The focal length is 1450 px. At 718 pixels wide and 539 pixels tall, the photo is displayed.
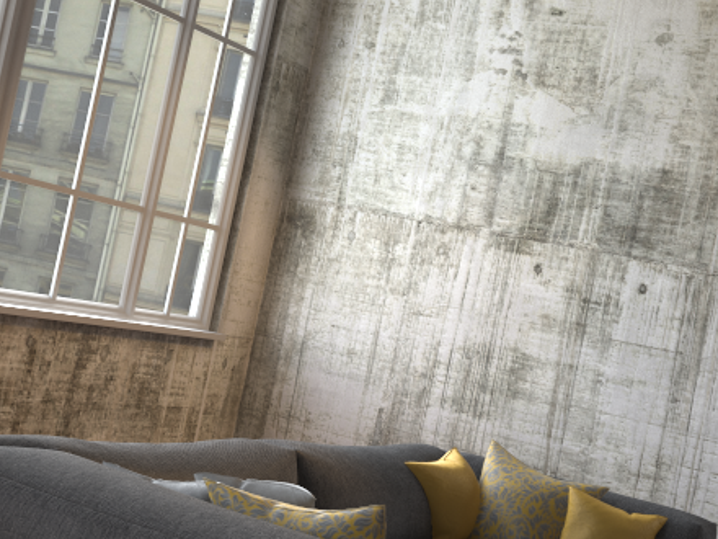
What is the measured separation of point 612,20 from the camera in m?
7.99

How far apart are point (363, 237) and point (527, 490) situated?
355 cm

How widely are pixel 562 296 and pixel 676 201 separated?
80cm

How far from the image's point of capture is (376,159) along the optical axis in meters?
8.56

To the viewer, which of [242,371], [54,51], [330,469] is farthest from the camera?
[242,371]

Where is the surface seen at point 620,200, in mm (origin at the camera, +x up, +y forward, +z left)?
(376, 7861, -1416)

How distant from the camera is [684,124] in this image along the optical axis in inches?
305

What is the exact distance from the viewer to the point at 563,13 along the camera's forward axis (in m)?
8.12

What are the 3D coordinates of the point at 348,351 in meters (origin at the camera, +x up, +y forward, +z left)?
(-0.48, 8.50, 0.06)

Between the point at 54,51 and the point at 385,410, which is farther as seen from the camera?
the point at 385,410

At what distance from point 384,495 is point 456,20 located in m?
4.23

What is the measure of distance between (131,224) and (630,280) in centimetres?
268

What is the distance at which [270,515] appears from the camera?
329cm

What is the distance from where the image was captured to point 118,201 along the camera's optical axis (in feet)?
24.6

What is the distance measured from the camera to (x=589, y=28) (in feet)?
26.4

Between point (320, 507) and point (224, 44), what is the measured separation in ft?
13.5

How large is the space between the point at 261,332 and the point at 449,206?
141cm

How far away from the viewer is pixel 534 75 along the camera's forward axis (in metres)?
8.17

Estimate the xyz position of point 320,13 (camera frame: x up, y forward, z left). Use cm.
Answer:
(156, 884, 24)

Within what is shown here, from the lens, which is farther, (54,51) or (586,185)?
(586,185)

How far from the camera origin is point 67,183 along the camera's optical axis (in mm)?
7136

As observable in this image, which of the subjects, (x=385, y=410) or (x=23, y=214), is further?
(x=385, y=410)

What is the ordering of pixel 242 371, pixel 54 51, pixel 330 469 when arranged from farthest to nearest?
pixel 242 371
pixel 54 51
pixel 330 469
